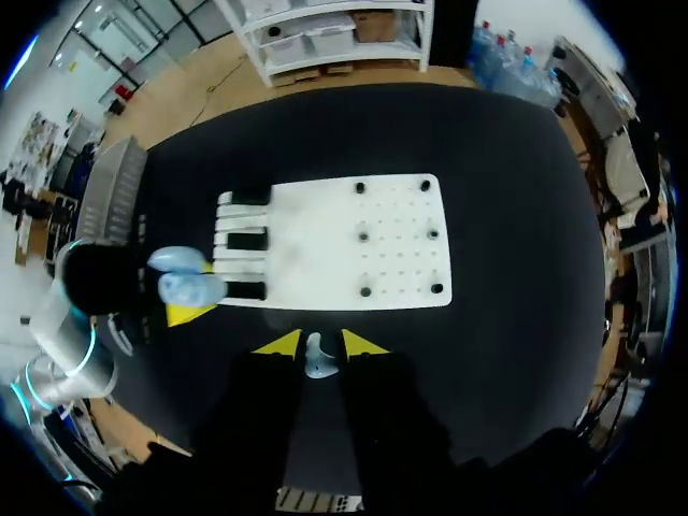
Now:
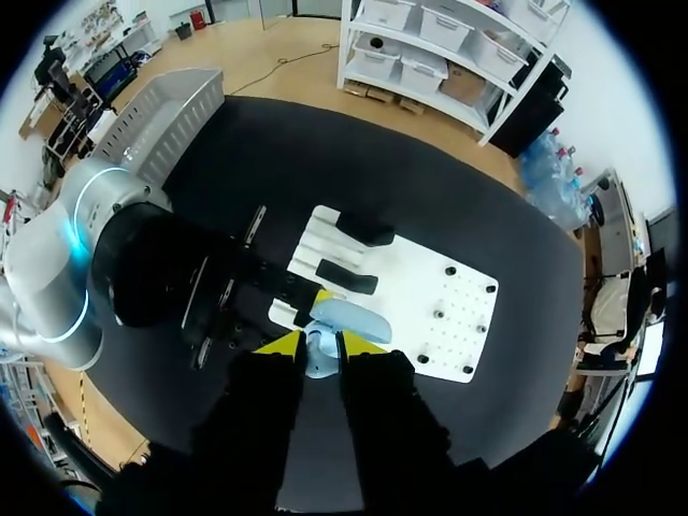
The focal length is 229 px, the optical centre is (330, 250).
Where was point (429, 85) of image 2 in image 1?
[344, 42]
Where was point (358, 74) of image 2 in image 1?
[277, 66]
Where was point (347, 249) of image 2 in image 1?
[253, 217]
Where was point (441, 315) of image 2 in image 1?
[368, 237]
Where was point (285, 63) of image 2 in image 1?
[214, 90]
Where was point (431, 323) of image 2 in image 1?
[360, 249]
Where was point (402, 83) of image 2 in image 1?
[320, 53]
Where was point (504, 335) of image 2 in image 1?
[477, 232]
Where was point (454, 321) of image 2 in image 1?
[390, 238]
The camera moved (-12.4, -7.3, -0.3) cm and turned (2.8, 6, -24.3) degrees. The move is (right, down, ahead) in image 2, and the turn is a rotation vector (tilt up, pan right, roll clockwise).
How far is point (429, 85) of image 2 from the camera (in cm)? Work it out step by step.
Same point in image 1: (344, 42)
Lens distortion: too large to triangulate
Estimated depth ≈ 106.7 cm
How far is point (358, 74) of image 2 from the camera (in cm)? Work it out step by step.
Same point in image 1: (277, 66)
Lens distortion: too large to triangulate
Estimated depth ≈ 119.8 cm
